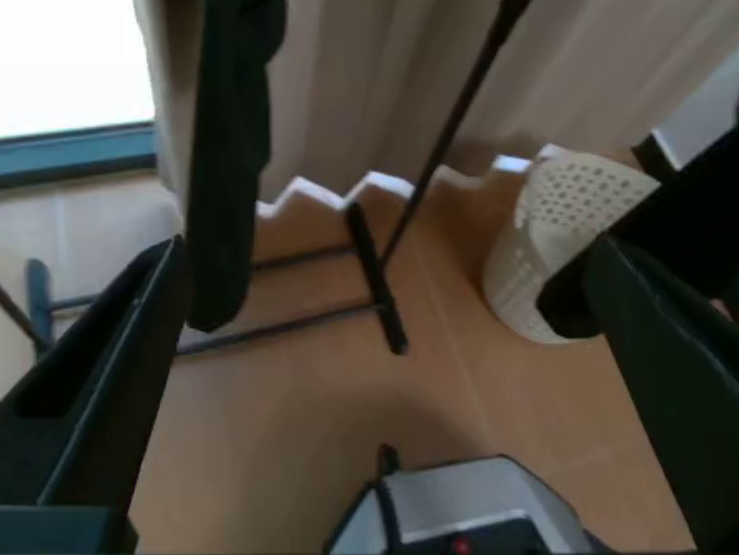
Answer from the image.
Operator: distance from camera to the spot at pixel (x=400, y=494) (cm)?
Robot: About 87.2 centimetres.
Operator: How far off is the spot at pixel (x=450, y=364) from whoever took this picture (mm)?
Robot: 1264 millimetres, roughly.
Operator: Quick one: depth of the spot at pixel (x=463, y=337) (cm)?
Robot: I'd estimate 130.1 centimetres.
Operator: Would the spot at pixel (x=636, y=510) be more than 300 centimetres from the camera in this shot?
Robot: no
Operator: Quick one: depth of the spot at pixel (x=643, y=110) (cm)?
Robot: Depth: 149.0 centimetres.
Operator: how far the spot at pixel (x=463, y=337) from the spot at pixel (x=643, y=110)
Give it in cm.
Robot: I'd say 81.6 centimetres.
